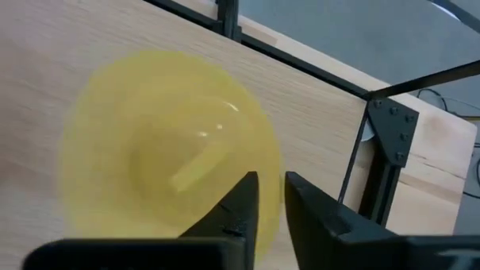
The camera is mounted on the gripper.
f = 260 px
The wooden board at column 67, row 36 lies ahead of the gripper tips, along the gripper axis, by 97 mm.
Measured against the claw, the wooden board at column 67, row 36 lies left.
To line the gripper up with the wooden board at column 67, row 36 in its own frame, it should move 139 mm left and 65 mm up.
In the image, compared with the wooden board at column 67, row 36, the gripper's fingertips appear lower.
